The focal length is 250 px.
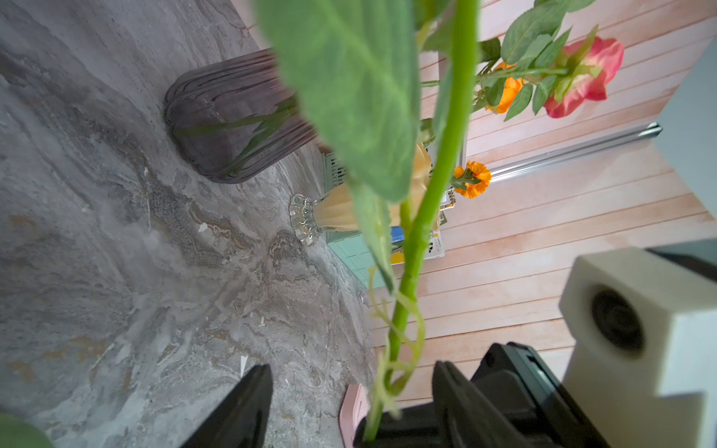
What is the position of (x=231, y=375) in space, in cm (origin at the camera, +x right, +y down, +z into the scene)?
(-11.0, 12.4, 22.9)

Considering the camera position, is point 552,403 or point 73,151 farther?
point 73,151

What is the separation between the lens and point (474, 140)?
2.494 feet

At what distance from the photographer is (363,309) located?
674 millimetres

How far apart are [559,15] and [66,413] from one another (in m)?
0.473

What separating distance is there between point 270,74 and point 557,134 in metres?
0.907

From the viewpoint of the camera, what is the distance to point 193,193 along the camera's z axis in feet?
0.773

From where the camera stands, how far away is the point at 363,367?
1.860ft

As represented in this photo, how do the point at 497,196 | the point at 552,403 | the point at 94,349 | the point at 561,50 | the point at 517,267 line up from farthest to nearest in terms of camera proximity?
1. the point at 497,196
2. the point at 517,267
3. the point at 561,50
4. the point at 94,349
5. the point at 552,403

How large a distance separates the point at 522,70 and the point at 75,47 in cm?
38.9

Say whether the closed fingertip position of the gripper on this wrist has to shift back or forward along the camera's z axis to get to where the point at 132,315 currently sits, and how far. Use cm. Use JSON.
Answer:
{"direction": "forward", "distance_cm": 7.1}

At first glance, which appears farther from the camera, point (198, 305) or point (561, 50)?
point (561, 50)

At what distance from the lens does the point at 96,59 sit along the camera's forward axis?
0.601ft

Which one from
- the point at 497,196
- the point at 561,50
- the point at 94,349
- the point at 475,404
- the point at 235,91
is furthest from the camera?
the point at 497,196

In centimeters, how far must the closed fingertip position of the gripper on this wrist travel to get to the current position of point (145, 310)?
16.4

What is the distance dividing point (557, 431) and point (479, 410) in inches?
2.66

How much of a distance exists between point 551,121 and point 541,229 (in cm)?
29.6

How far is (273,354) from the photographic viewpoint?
0.288 meters

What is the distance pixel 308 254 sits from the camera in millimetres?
439

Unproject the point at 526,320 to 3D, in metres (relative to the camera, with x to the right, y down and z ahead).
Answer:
(0.478, 0.235, 0.686)

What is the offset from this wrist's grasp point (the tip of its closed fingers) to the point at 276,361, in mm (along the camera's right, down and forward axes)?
(-88, 92, 194)

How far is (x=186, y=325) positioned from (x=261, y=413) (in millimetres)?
153

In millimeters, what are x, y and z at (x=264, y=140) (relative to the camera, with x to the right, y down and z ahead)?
(-81, -77, 233)

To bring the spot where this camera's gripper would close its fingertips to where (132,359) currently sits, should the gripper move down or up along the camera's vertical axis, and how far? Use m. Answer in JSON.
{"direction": "down", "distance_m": 0.027}

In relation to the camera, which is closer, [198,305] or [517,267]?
[198,305]

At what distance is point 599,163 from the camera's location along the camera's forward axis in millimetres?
782

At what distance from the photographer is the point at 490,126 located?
72.1 cm
